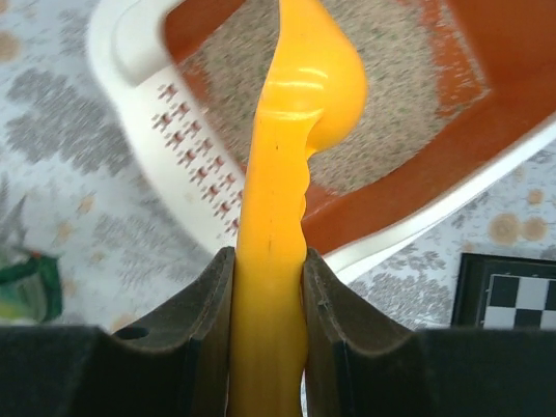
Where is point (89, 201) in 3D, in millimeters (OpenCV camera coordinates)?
(-190, -7, 407)

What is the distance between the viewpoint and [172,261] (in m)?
0.426

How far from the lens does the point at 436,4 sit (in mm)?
435

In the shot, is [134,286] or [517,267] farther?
[517,267]

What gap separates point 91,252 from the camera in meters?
0.412

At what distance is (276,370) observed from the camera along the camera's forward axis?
0.359 feet

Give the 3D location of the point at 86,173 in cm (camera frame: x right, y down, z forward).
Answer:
(-19.1, -3.5, 40.4)

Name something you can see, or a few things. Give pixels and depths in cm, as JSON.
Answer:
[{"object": "litter", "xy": [388, 65], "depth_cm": 42.6}, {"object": "yellow scoop", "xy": [295, 117], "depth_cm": 15.7}]

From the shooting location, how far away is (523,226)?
490 millimetres

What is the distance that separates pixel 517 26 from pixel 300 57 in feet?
1.103

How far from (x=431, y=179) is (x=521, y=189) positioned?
21.1cm

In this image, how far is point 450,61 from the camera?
0.445 m

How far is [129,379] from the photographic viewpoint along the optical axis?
0.045m

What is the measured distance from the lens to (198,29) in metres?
0.373

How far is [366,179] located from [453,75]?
0.153 metres

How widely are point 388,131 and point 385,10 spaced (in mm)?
127

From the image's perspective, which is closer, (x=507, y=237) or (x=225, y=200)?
(x=225, y=200)

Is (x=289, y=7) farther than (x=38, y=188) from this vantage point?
No
